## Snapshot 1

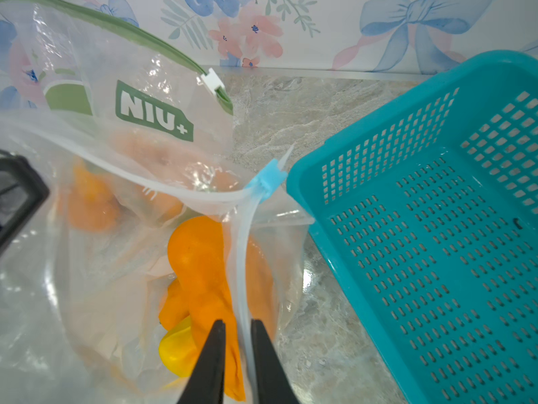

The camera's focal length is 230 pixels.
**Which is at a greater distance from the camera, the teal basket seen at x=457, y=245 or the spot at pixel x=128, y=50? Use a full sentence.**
Between the teal basket seen at x=457, y=245 and the spot at pixel x=128, y=50, the greater distance from the camera belongs to the teal basket seen at x=457, y=245.

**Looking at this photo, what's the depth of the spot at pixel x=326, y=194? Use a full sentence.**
Seen from the camera, the spot at pixel x=326, y=194 lies at a depth of 31.1 centimetres.

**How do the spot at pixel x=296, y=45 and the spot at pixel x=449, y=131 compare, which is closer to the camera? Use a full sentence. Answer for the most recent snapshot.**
The spot at pixel x=296, y=45 and the spot at pixel x=449, y=131 differ in depth, and the closer of them is the spot at pixel x=449, y=131.

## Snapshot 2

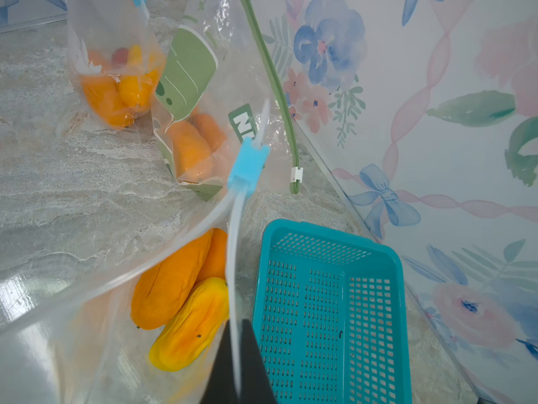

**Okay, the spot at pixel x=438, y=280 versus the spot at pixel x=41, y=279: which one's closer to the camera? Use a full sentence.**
For the spot at pixel x=438, y=280 versus the spot at pixel x=41, y=279, closer to the camera is the spot at pixel x=41, y=279.

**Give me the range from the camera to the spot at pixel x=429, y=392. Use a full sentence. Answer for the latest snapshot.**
From the look of it, the spot at pixel x=429, y=392 is 54.5 centimetres from the camera.

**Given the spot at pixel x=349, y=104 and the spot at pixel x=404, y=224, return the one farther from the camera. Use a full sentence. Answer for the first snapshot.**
Of the spot at pixel x=349, y=104 and the spot at pixel x=404, y=224, the one sitting further away is the spot at pixel x=349, y=104.

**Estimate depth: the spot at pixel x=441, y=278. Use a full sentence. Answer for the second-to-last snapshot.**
The picture puts the spot at pixel x=441, y=278 at a depth of 29.8 centimetres.

